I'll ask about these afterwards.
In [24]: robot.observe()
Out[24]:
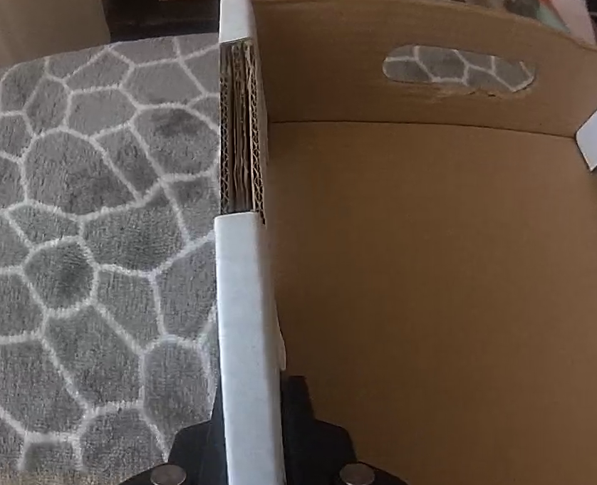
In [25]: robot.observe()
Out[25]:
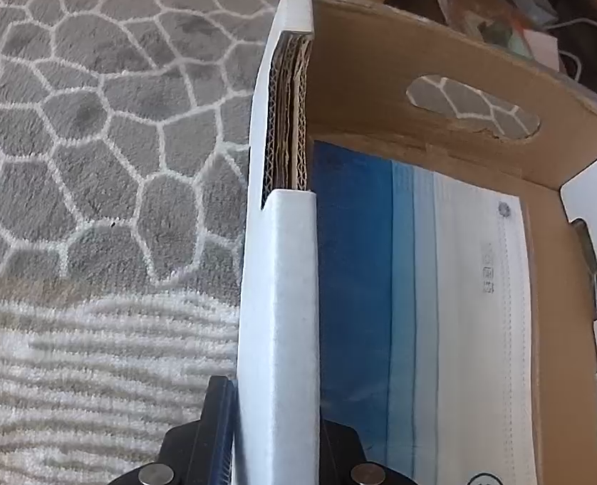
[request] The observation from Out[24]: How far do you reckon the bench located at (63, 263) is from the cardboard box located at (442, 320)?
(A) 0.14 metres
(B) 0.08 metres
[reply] A
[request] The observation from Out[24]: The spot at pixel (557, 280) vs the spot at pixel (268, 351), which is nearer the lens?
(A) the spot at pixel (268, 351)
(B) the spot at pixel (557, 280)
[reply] A
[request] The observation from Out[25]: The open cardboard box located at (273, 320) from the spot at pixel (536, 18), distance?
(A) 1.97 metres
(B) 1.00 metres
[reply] B
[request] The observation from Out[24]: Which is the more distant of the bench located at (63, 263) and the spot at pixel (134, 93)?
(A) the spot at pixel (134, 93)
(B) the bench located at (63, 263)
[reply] A
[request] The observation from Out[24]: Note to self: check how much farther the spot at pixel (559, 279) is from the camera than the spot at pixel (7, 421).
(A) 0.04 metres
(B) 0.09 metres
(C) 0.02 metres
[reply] A
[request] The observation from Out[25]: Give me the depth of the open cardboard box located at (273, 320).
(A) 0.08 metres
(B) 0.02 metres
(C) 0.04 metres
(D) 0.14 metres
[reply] A
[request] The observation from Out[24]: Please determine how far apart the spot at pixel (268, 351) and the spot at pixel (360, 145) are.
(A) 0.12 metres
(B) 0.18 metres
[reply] A
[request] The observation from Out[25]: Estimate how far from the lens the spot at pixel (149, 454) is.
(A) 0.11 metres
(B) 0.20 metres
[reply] A
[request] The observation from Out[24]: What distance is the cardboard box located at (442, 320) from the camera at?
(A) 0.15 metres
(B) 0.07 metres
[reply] A
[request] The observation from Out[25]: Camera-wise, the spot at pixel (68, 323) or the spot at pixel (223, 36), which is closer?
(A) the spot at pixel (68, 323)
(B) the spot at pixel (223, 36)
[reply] A
